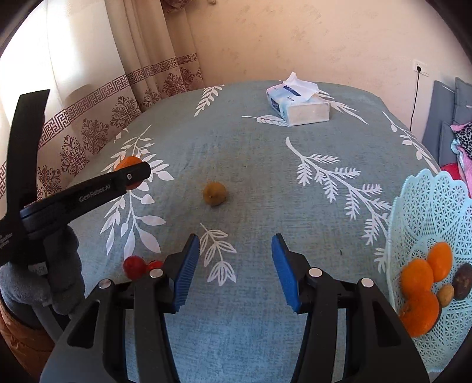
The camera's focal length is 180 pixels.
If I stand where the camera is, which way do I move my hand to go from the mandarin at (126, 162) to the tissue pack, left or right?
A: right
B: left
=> A
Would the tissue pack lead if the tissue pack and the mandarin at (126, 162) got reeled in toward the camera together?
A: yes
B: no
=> B
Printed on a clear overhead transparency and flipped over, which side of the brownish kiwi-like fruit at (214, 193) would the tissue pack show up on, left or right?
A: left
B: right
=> A
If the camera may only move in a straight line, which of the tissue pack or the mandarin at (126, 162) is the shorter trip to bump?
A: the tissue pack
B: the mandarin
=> B
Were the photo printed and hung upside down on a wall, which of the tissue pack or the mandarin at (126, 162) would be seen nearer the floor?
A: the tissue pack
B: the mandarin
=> A
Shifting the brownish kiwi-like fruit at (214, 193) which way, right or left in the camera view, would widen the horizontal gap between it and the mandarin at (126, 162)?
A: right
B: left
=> A
